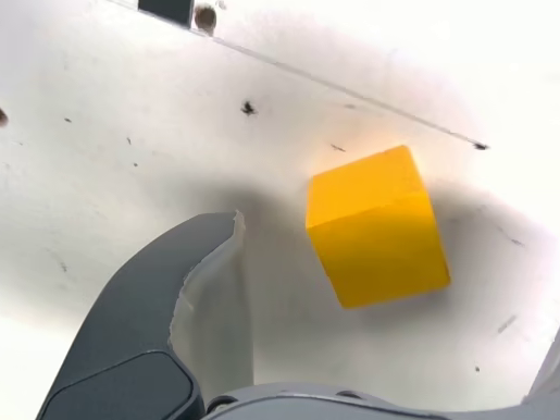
Determine whether the yellow cube at pixel (373, 233) is wider than 2.4 centimetres. Yes or no?
yes
